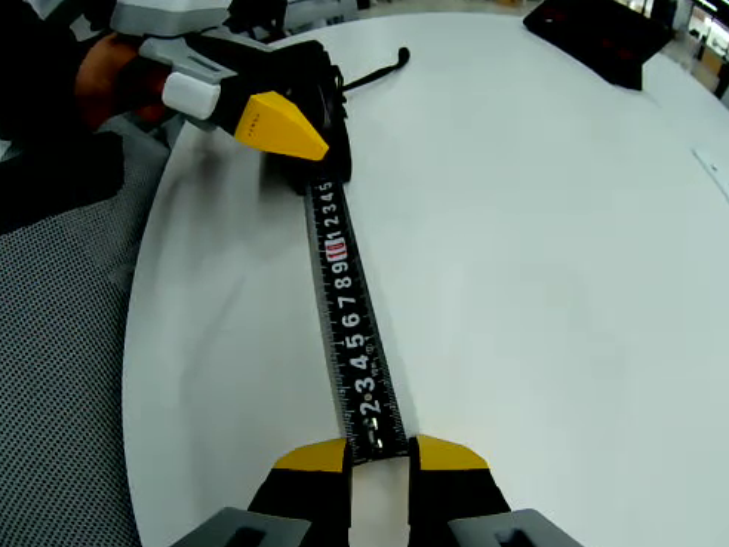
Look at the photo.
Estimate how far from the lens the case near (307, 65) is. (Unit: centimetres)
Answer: It's about 16.5 cm away.
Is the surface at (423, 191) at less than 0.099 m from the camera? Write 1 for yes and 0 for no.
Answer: 0
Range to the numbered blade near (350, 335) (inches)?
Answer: Roughly 5.0 in from the viewpoint.
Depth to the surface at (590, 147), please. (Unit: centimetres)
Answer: About 19.4 cm.
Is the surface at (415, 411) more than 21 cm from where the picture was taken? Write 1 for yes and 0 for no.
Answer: 0
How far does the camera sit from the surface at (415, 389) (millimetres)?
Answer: Approximately 135 mm.
